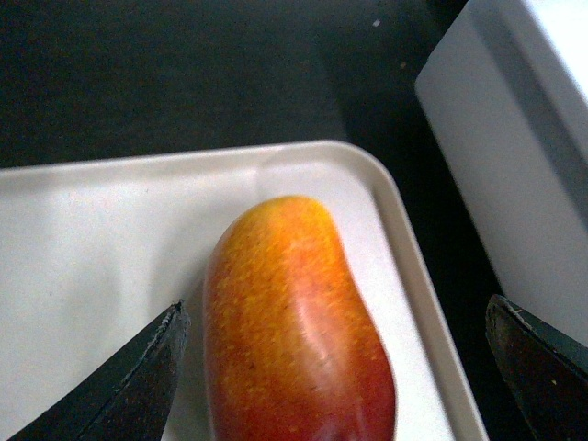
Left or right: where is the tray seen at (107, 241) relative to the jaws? left
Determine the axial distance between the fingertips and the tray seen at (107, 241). approximately 6.9 cm
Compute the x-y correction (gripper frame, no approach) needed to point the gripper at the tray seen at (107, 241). left: 9.8 cm, then down: 2.0 cm
